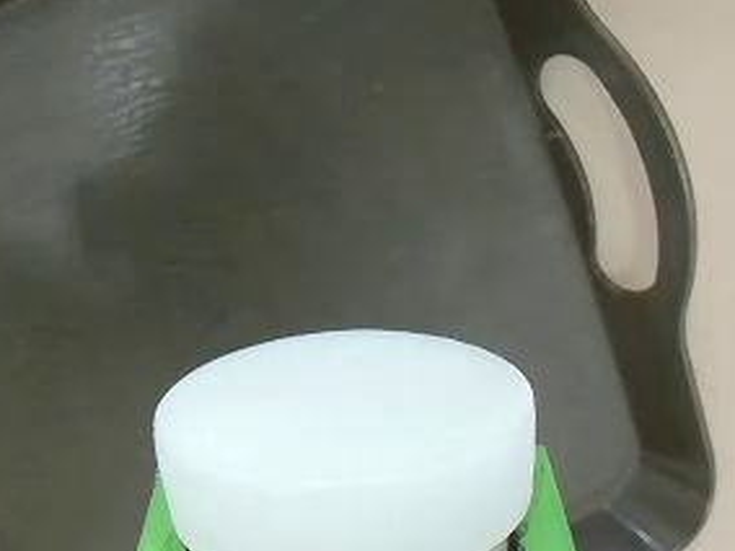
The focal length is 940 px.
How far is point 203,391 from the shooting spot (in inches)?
4.91

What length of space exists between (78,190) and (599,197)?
0.562ft

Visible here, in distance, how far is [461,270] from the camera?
0.313 meters

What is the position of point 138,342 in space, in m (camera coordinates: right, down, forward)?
(-0.076, 0.022, 0.304)

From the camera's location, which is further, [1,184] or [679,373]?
[679,373]

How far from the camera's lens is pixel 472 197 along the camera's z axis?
30.8 cm

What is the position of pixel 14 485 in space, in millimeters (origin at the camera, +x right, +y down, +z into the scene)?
(-125, 74, 311)

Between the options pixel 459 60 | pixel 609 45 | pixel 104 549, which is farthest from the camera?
pixel 104 549

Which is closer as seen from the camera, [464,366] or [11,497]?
[464,366]

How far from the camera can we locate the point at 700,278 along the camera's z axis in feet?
1.085

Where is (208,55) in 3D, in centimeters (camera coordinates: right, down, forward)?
(-4.9, -6.9, 28.4)

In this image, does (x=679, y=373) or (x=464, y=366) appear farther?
(x=679, y=373)

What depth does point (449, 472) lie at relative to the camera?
0.107 m

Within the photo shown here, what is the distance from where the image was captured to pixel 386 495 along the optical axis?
10.4 centimetres

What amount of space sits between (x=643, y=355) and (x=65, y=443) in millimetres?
203

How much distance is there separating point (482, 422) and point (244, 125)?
19.7 centimetres

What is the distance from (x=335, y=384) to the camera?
12.6 centimetres

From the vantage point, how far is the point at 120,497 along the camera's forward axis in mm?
318

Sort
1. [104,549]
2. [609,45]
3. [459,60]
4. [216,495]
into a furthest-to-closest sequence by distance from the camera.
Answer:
1. [104,549]
2. [459,60]
3. [609,45]
4. [216,495]

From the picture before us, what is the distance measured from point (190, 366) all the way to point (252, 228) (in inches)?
2.01

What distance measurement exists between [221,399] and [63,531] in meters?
0.229

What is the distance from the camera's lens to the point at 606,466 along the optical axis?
1.120 ft

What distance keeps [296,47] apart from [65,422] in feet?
0.483
